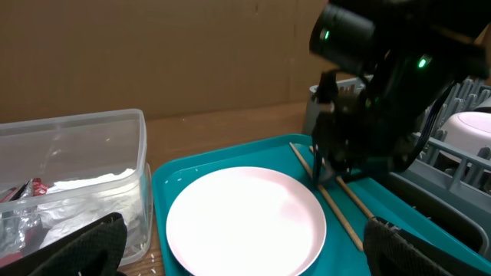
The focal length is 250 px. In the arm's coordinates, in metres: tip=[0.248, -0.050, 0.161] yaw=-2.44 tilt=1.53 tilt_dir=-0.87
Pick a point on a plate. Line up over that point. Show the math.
Plate: at (246, 227)
Going straight down, the gripper lands: below the image
Error right in the image ≈ 0.003 m
Error up in the image ≈ 0.146 m
Image right, in the arm's axes = (cos(yaw), sin(yaw)) = (cos(-2.44), sin(-2.44)) = (-0.764, -0.645)
Image up, in the arm's axes = (-sin(yaw), cos(yaw)) = (0.645, -0.764)
Move = error right · image right + error up · image up = 0.003 · (-0.764, -0.645) + 0.146 · (0.645, -0.764) = (0.092, -0.113) m
Target = tip + move = (0.248, -0.050) + (0.092, -0.113) = (0.340, -0.163) m
Distance to move = √(0.092² + (-0.113)²) = 0.146 m
Lined up to begin with (within 0.02 m)? 0.146 ≥ 0.02, so no
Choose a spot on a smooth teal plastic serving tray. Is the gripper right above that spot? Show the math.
Smooth teal plastic serving tray: at (268, 153)
Going straight down, the gripper lands: below the image
Error right in the image ≈ 0.043 m
Error up in the image ≈ 0.316 m
Image right, in the arm's axes = (cos(yaw), sin(yaw)) = (cos(-2.44), sin(-2.44)) = (-0.764, -0.645)
Image up, in the arm's axes = (-sin(yaw), cos(yaw)) = (0.645, -0.764)
Move = error right · image right + error up · image up = 0.043 · (-0.764, -0.645) + 0.316 · (0.645, -0.764) = (0.171, -0.269) m
Target = tip + move = (0.248, -0.050) + (0.171, -0.269) = (0.419, -0.319) m
Distance to move = √(0.171² + (-0.269)²) = 0.319 m
Lined up (within 0.02 m)? 0.319 ≥ 0.02, so no
